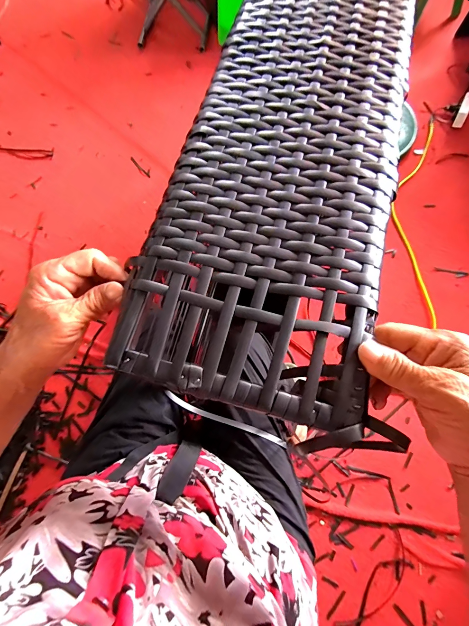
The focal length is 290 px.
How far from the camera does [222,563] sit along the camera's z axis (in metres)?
0.25

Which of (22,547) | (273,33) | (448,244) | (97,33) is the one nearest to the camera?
(22,547)

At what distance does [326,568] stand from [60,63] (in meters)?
2.07

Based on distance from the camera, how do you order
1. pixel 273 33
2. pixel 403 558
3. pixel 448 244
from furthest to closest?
pixel 448 244
pixel 403 558
pixel 273 33

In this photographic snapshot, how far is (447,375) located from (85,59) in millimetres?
1792

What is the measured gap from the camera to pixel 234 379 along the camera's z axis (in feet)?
0.66

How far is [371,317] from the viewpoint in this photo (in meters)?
0.22

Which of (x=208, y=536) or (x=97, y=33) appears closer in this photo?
(x=208, y=536)

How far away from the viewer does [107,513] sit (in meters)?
0.24

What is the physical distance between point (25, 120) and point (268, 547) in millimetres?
1650

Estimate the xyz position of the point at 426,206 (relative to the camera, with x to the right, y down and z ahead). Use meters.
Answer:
(0.701, -0.389, 1.104)

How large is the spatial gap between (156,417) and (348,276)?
370 millimetres

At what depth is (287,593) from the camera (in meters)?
0.32

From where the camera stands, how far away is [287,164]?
25.7cm

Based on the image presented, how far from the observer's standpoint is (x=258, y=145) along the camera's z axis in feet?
0.86

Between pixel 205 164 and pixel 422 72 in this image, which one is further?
pixel 422 72

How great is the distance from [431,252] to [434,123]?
547 millimetres

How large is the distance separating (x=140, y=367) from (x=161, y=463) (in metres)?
0.23

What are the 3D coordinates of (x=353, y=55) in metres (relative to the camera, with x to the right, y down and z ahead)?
(0.118, -0.258, 0.301)

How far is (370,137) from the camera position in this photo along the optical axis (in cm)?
26.5

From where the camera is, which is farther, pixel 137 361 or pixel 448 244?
pixel 448 244

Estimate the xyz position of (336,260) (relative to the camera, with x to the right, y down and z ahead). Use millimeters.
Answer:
(77, -40, 227)

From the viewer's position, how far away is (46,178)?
43.32 inches
